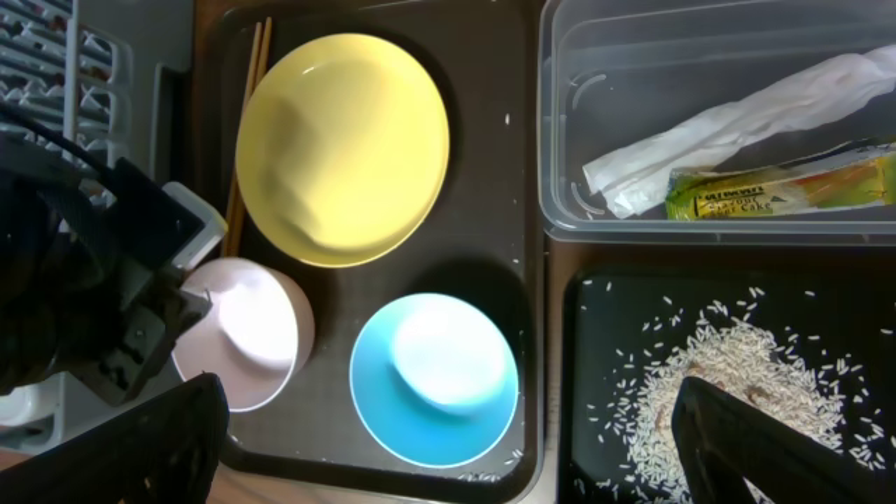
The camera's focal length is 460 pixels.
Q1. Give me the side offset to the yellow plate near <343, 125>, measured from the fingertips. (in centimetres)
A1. Left 8.6 cm.

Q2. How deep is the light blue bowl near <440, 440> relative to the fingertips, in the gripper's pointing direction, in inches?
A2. 6.8 in.

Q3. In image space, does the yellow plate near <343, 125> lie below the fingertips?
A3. No.

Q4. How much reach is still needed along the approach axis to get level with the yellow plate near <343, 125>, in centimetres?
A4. 31.4 cm.

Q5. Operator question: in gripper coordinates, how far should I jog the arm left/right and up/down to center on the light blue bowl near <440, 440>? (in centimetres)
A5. Left 0.4 cm, down 19.4 cm.

